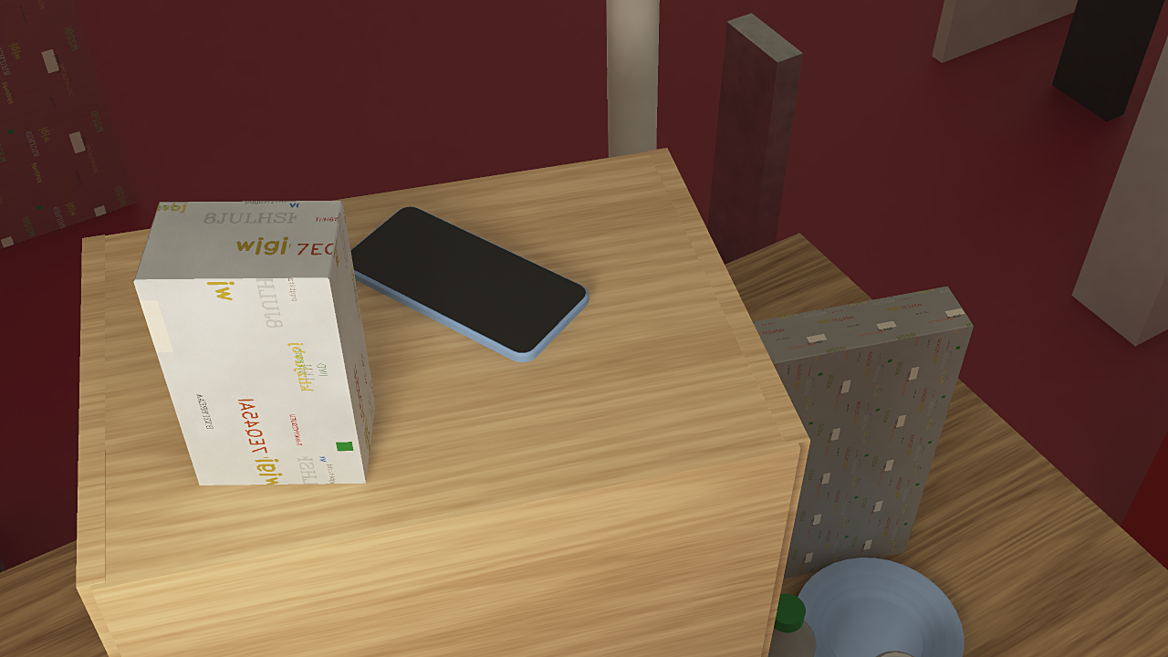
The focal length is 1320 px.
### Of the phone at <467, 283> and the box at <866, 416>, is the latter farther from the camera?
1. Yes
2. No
1

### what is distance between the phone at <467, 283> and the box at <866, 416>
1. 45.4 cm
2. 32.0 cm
1

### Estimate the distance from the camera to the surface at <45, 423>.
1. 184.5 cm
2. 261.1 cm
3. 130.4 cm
2

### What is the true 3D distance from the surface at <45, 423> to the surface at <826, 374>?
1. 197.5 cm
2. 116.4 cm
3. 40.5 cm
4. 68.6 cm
1

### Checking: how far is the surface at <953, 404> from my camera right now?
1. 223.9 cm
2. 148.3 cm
2

